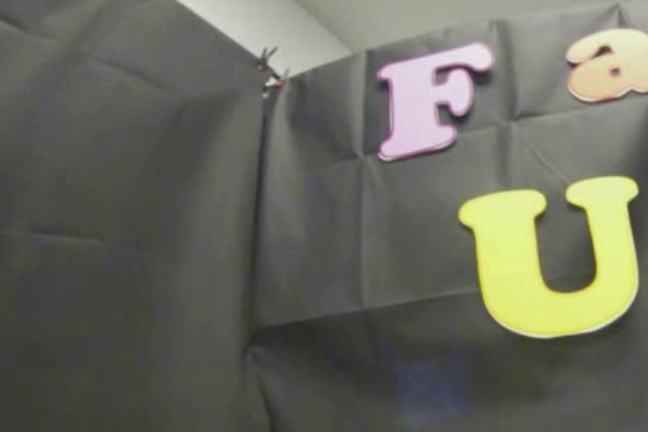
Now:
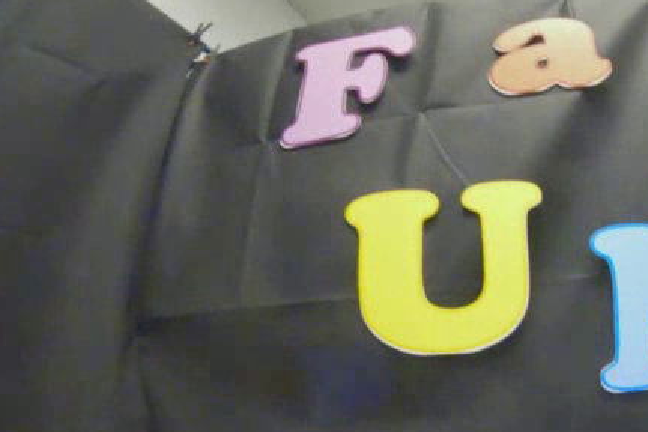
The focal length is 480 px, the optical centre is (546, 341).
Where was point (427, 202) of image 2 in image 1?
[536, 200]
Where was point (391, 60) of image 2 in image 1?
[474, 75]
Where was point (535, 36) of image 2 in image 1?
[603, 47]
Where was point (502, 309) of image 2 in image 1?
[616, 291]
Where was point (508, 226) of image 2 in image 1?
[612, 217]
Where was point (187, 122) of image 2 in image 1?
[275, 142]
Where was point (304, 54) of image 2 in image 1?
[386, 73]
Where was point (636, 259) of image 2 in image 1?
out of view
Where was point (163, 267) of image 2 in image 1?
[273, 275]
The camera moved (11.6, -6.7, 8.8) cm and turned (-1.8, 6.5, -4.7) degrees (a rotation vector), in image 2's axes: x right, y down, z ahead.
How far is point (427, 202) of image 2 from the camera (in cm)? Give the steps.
Match in image 1: (536, 200)
Lens distortion: too large to triangulate
Depth by eye ≈ 82.6 cm
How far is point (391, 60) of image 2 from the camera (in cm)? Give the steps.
Match in image 1: (474, 75)
Lens distortion: too large to triangulate
Depth by eye ≈ 90.0 cm
